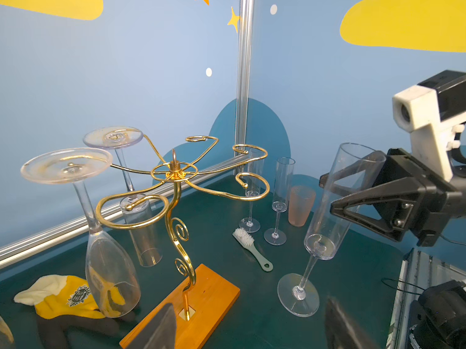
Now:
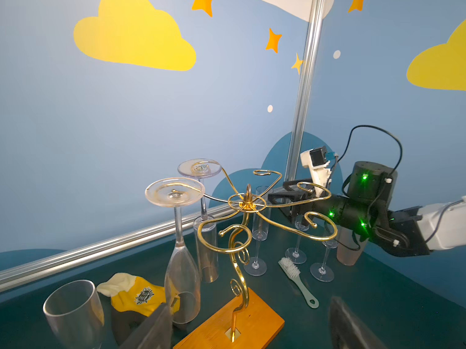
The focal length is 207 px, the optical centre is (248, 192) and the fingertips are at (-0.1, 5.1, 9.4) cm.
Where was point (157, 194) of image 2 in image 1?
[44, 170]
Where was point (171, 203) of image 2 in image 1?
[64, 178]
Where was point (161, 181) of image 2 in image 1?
[49, 154]
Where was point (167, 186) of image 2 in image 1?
[62, 161]
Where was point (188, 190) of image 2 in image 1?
[90, 162]
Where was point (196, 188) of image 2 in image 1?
[101, 158]
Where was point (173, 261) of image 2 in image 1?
[92, 251]
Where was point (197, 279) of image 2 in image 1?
[130, 265]
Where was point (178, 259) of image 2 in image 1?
[99, 247]
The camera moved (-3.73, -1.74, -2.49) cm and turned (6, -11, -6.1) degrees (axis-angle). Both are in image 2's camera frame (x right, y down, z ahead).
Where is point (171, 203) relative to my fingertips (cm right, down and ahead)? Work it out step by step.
Match in image 1: (64, 178)
Lens distortion: small
Corrected for the turn = (64, 178) rotated by (-6, 11, 6.1) degrees = (127, 185)
Disparity in x = 127 - 171 = -44 px
Pixels from centre = 127 - 248 = -121 px
Depth = (focal length * move right - pixels from centre * move ahead) / disparity = (207 * (-3.73) - (-121) * (-2.49)) / (-44) = (-772.11 - 301.29) / (-44) = -1073.4 / (-44) = 24.4 cm
Right of the camera = (x - centre x) * depth / focal length = (171 - 248) * 24.4 / 207 = -9.1 cm
Down from the camera = (y - centre y) * depth / focal length = (203 - 192) * 24.4 / 207 = 1.3 cm
From the fingertips = (right, down, depth) - fingertips = (-9.1, 1.3, 24.4) - (-0.1, 5.1, 9.4) = (-9.0, -3.8, 15.0) cm
Between the fingers? no
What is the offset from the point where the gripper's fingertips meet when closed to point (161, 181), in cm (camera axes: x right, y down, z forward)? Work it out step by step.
Match in image 1: (49, 154)
Lens distortion: small
Corrected for the turn = (49, 154) rotated by (-6, 11, 6.1) degrees = (120, 164)
Disparity in x = 120 - 161 = -41 px
Pixels from centre = 120 - 248 = -128 px
Depth = (focal length * move right - pixels from centre * move ahead) / disparity = (207 * (-3.73) - (-128) * (-2.49)) / (-41) = (-772.11 - 318.72) / (-41) = -1090.83 / (-41) = 26.6 cm
Right of the camera = (x - centre x) * depth / focal length = (161 - 248) * 26.6 / 207 = -11.2 cm
Down from the camera = (y - centre y) * depth / focal length = (181 - 192) * 26.6 / 207 = -1.4 cm
From the fingertips = (right, down, depth) - fingertips = (-11.2, -1.4, 26.6) - (-0.1, 5.1, 9.4) = (-11.1, -6.5, 17.2) cm
Between the fingers? no
